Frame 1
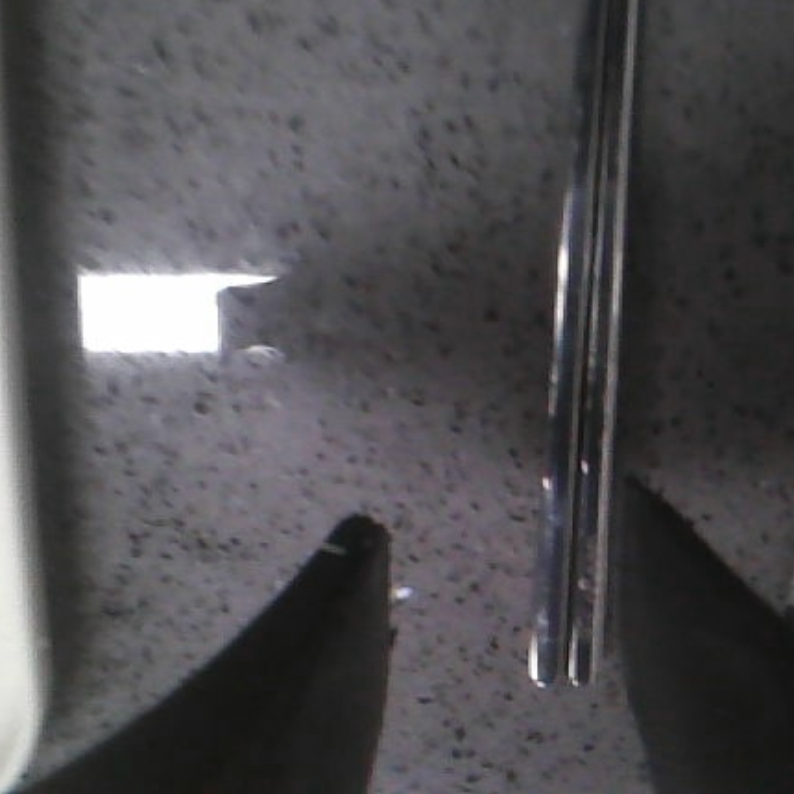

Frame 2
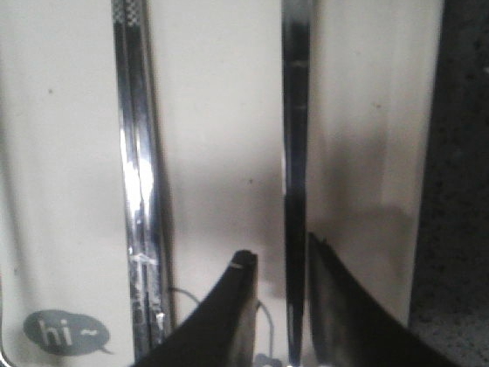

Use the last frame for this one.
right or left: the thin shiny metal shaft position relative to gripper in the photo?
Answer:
Left.
